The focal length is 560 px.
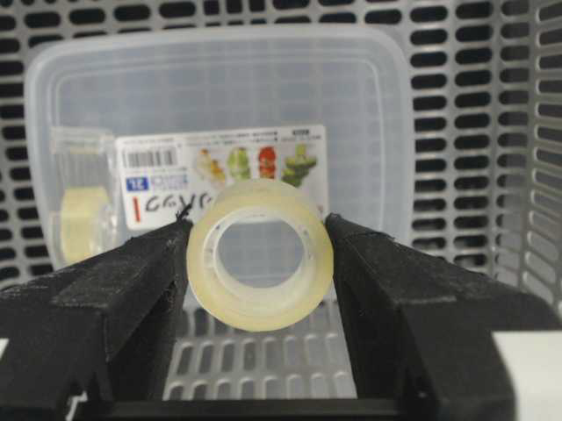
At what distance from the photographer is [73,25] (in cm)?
34.1

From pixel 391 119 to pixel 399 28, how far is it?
0.079 metres

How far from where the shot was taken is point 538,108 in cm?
34.3

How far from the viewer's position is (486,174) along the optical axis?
38.1 cm

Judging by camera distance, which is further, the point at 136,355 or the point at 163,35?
the point at 163,35

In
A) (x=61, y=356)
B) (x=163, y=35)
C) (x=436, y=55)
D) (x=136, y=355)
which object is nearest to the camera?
(x=61, y=356)

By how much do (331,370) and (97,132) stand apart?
201 millimetres

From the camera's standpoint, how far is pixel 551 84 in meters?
0.326

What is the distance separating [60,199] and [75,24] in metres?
0.122

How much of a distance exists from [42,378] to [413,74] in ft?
1.060

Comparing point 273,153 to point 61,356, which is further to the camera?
point 273,153

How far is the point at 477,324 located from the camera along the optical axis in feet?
0.288

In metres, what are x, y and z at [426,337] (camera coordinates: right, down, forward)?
(0.025, 0.021, 0.088)

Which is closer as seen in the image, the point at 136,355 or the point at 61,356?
the point at 61,356

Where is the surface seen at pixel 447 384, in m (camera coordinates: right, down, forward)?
(0.023, 0.023, 0.073)

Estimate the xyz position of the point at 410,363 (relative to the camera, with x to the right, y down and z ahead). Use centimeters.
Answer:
(2.2, 2.5, 8.9)

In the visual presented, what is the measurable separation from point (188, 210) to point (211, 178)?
2.2 cm

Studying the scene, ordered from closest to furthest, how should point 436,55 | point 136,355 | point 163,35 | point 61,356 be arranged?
point 61,356 < point 136,355 < point 163,35 < point 436,55

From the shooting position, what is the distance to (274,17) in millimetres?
321

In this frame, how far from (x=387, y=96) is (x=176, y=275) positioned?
0.193m

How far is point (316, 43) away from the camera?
0.953 feet

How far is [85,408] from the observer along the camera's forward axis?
9.0cm

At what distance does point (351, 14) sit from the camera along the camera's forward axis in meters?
0.332
